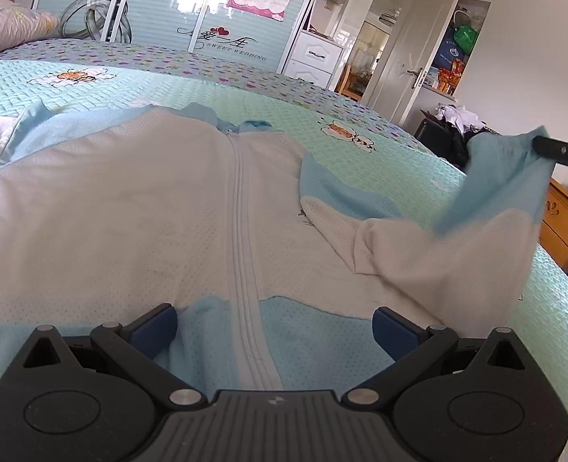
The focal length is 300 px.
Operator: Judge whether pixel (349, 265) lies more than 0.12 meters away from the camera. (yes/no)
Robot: yes
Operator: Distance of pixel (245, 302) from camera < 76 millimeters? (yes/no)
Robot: no
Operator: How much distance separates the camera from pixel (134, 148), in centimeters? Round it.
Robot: 23
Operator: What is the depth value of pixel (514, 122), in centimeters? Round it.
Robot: 161
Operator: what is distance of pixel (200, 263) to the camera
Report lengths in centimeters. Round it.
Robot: 17
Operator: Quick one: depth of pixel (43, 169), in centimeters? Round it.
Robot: 17
